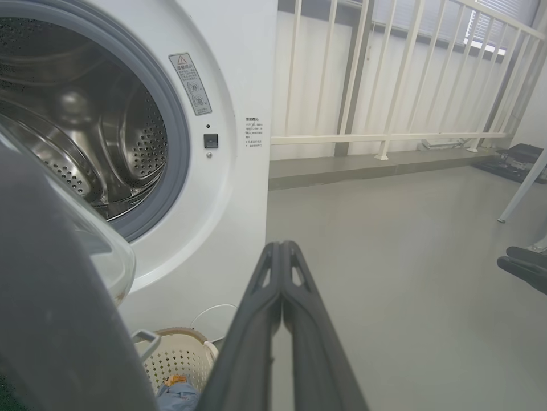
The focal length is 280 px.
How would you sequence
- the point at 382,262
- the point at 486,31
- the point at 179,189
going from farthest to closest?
the point at 486,31 > the point at 382,262 > the point at 179,189

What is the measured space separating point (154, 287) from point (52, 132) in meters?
0.35

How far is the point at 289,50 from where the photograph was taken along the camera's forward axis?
1.26m

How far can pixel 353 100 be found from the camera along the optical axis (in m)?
1.49

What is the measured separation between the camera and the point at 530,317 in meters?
0.74

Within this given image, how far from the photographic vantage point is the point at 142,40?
337mm

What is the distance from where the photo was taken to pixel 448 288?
836 mm

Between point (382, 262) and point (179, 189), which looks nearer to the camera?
point (179, 189)

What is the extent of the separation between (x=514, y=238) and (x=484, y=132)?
1168mm

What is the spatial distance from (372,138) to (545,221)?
933 millimetres

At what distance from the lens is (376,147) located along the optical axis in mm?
1781

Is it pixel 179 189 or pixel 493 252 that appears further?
pixel 493 252

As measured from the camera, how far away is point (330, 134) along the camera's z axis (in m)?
1.59

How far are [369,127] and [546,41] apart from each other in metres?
1.44

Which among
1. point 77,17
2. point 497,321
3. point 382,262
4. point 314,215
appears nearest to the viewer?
point 77,17

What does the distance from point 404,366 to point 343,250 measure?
43.1cm

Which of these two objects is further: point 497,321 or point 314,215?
point 314,215

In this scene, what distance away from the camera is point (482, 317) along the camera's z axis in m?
0.74

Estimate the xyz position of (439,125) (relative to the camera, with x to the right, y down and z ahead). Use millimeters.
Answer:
(1051, -507, 1718)

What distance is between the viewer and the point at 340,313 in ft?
2.43

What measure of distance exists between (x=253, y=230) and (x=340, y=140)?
48.30 inches

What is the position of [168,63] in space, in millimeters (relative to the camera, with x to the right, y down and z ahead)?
(-134, -181, 360)

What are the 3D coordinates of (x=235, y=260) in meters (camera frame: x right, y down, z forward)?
(-0.072, 0.103, 0.538)
